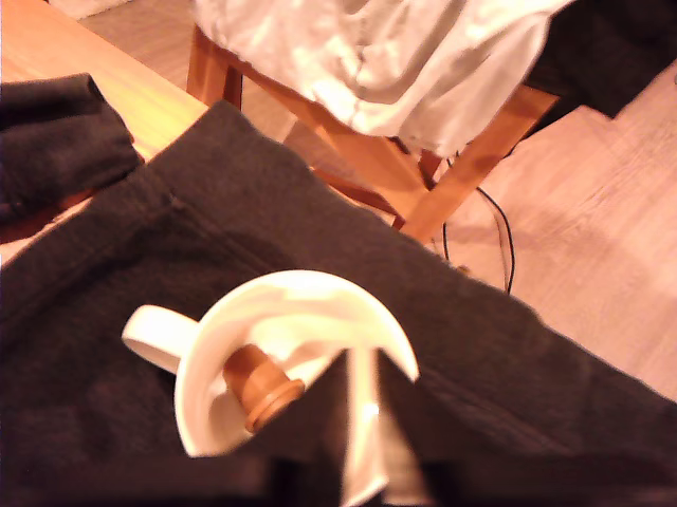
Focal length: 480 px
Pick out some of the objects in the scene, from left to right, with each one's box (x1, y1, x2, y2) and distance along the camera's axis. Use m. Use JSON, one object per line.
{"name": "dark gray cloth", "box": [0, 102, 677, 505], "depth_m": 0.249}
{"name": "dark gray cloth", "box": [0, 74, 143, 224], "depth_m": 0.241}
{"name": "white mug", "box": [123, 270, 419, 505], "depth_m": 0.200}
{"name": "wooden chair", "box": [187, 26, 557, 243], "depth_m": 0.460}
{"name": "white cloth", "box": [195, 0, 572, 156], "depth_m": 0.334}
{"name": "brown coffee capsule", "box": [223, 344, 305, 433], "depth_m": 0.197}

